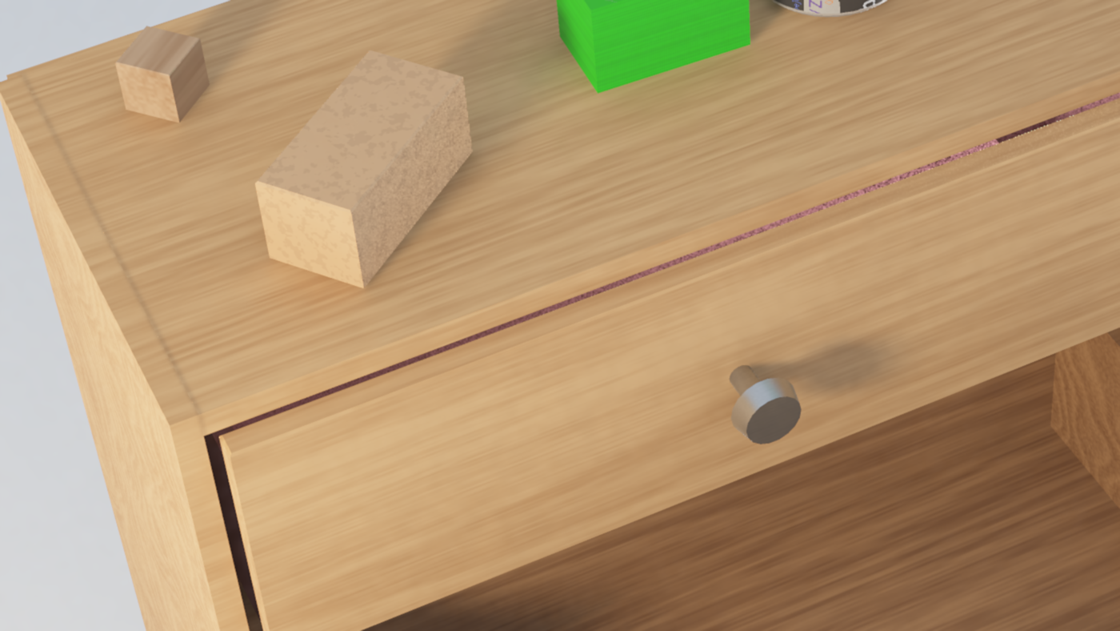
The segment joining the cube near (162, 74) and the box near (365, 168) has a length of 11.8 cm.
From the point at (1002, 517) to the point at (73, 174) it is 46.2 cm.
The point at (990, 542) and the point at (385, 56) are 39.0 cm apart.
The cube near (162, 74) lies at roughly 111.9 cm from the camera.
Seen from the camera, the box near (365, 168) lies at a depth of 104.8 cm.
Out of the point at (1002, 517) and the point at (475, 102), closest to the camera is the point at (475, 102).
